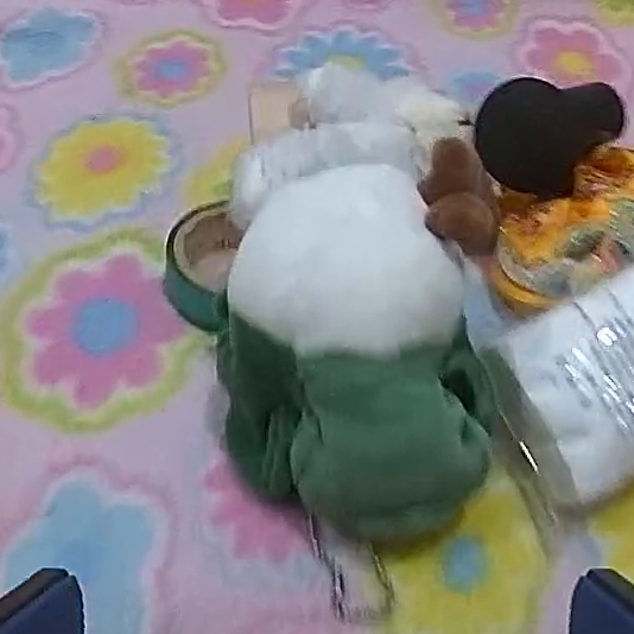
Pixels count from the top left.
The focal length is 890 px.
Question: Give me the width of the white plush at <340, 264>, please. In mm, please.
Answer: ~51 mm

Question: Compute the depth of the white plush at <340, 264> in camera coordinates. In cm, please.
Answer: ~19.3 cm

